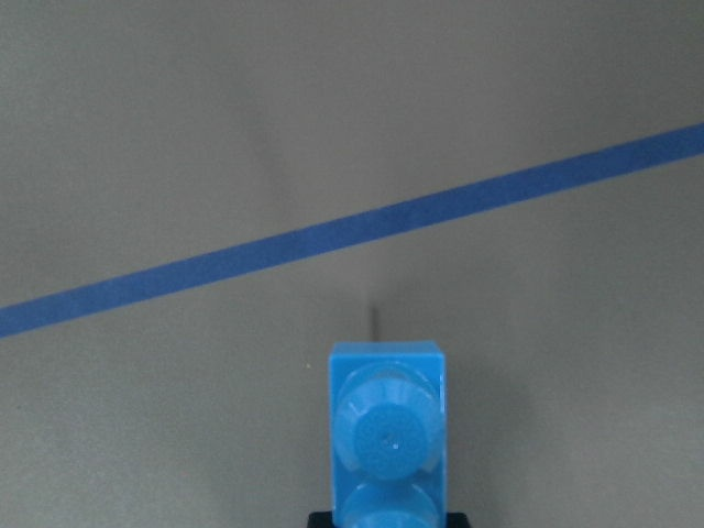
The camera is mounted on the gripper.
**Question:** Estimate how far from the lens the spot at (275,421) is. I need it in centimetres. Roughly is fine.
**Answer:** Approximately 18 centimetres.

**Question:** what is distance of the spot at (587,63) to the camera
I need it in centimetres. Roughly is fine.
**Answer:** Approximately 17 centimetres.

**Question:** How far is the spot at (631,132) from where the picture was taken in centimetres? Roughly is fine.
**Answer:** Approximately 17 centimetres.

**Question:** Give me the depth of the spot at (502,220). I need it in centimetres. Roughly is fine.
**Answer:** Approximately 18 centimetres.

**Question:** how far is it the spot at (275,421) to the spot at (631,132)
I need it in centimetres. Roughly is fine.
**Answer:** Approximately 16 centimetres.

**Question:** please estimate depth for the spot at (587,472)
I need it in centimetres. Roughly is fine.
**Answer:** Approximately 18 centimetres.

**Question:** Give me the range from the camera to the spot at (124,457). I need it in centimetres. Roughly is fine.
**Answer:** Approximately 18 centimetres.

